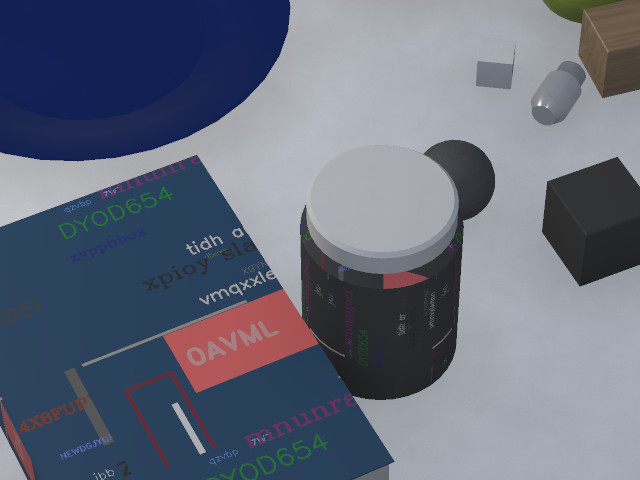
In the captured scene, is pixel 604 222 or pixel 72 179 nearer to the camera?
pixel 604 222

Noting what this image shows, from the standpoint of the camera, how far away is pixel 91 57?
122.8 centimetres

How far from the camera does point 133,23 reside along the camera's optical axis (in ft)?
4.088

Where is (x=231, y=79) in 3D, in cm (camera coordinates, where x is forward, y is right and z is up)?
(120.0, -4.9, 8.8)

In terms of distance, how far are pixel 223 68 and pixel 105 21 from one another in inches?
3.26

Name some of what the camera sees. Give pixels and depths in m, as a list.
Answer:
- plug (558, 93): 1.183 m

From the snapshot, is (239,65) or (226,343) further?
(239,65)

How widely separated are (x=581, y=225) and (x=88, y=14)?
1.085ft

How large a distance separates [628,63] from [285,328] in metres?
0.268

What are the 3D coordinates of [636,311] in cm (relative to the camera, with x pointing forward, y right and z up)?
(111.0, 16.1, -3.6)

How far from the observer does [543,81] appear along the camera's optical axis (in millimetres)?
1196

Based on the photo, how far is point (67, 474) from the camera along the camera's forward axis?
1.004m

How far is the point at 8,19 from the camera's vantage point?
1249 mm

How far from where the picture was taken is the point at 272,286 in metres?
1.076

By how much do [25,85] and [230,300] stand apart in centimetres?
22.0

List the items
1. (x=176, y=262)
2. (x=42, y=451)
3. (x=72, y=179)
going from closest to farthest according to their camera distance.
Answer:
(x=42, y=451), (x=176, y=262), (x=72, y=179)

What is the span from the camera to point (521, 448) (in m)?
1.055

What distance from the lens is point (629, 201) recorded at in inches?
43.47
